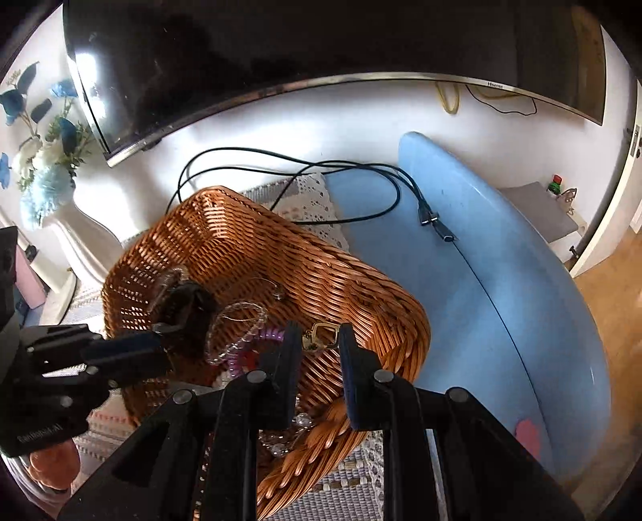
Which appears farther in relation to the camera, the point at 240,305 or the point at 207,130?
the point at 207,130

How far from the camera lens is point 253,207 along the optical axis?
0.221 metres

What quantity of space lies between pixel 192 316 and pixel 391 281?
14.4cm

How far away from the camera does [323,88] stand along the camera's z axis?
278 millimetres

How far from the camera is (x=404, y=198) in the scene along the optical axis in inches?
12.07

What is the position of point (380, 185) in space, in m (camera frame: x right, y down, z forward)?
(0.086, -0.116, 0.333)

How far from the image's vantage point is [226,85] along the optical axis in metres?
0.175

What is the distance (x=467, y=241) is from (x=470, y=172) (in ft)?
0.230

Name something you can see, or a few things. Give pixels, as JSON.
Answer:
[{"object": "matching earring", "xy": [321, 336]}]

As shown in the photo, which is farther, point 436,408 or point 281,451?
point 281,451

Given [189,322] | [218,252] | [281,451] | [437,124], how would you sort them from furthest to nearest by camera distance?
[437,124], [218,252], [189,322], [281,451]

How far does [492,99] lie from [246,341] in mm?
535

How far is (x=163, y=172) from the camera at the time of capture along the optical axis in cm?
31.6

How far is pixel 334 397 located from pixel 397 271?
0.444 feet

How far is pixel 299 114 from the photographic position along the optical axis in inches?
11.94

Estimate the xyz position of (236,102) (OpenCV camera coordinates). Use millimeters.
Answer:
(-81, -160, 191)

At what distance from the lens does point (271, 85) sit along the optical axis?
18.5 cm

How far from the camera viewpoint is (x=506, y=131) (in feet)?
1.118
